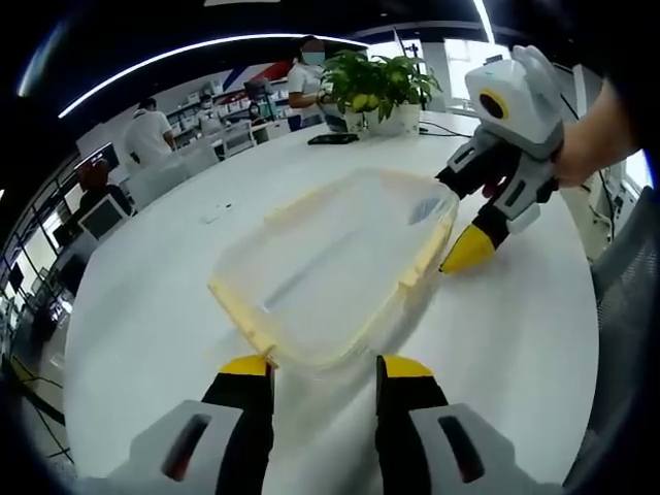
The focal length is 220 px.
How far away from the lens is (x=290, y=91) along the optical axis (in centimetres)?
120.4

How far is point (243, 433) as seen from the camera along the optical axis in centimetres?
4.7

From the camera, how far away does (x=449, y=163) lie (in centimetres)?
17.6

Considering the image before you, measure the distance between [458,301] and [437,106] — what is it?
119.99 inches

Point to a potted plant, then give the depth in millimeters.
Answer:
(376,89), 495 millimeters

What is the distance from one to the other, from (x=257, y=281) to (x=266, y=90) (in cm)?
481.8

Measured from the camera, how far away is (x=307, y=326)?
157 mm

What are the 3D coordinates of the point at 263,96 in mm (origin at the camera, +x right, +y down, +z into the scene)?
(-1283, -3268, 3468)

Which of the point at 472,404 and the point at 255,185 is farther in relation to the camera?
the point at 255,185

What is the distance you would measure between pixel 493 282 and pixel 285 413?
0.659ft

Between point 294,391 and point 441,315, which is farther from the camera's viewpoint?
point 441,315

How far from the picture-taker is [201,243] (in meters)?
0.298

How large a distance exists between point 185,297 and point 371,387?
0.218 metres

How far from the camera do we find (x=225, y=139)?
96.70 inches

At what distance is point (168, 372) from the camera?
0.140m

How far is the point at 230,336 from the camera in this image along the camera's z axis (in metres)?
0.167

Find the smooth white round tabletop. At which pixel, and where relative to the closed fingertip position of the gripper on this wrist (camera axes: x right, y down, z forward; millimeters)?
[155, 309], offset (-211, 17, 81)

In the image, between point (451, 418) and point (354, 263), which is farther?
point (354, 263)

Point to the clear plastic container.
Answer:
(335, 268)

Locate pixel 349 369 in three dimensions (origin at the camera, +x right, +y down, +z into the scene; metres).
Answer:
(0.016, 0.077, 0.132)
